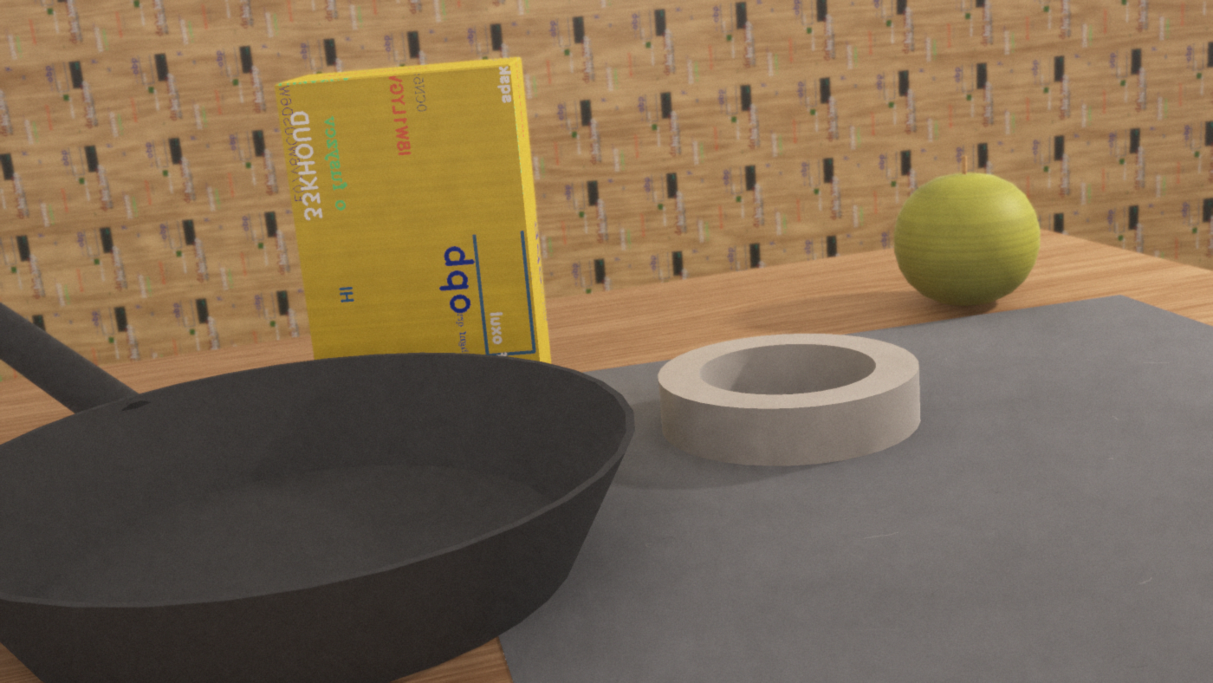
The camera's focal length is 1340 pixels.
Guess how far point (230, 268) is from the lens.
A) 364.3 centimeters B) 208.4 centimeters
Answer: A)
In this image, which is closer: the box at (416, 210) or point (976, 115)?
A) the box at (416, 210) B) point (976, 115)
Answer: A)
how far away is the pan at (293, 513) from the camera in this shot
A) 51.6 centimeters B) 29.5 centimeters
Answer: A)
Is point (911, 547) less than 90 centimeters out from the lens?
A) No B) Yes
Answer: B)
